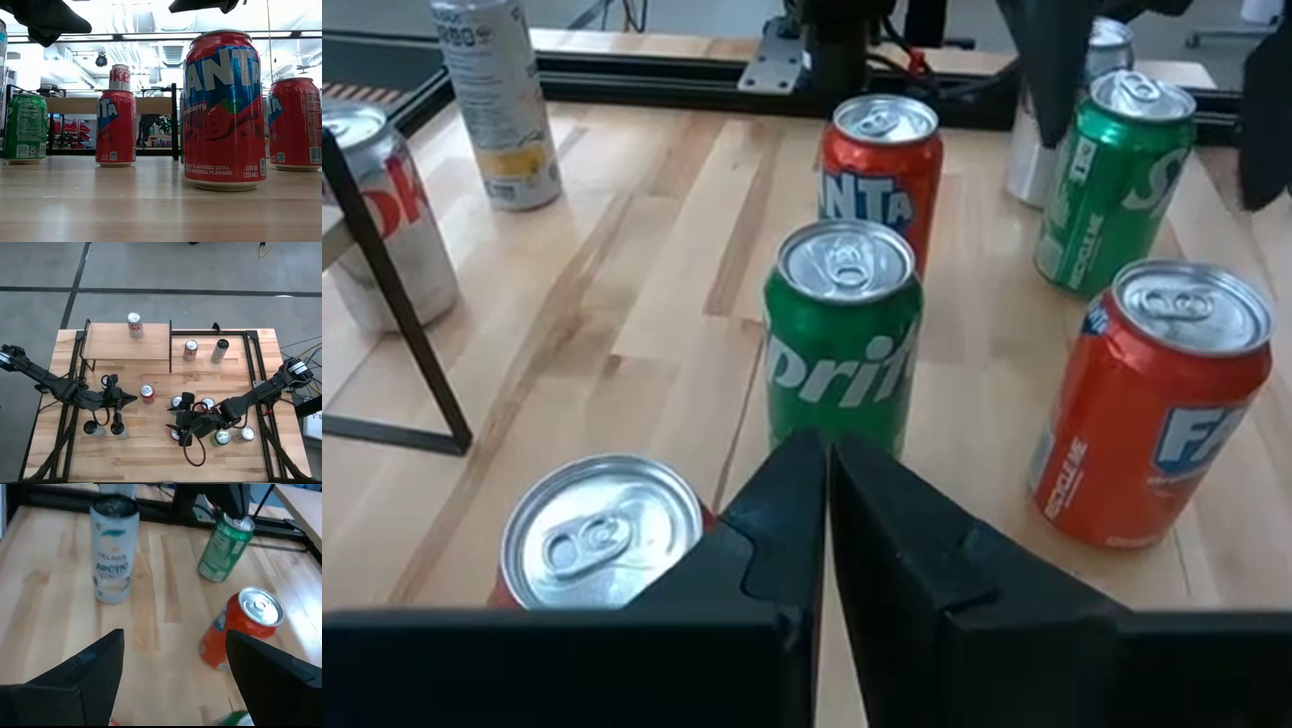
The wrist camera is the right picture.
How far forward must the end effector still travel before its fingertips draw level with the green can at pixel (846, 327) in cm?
The forward offset of the green can at pixel (846, 327) from the gripper's fingertips along the gripper's pointing direction is 16cm.
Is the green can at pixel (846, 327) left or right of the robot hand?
To bring the tool in line with the green can at pixel (846, 327), nudge it right.
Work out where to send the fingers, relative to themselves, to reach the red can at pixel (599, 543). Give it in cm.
The displacement from the fingertips to the red can at pixel (599, 543) in the end-effector frame is 5cm to the left, 6cm down and 7cm forward.
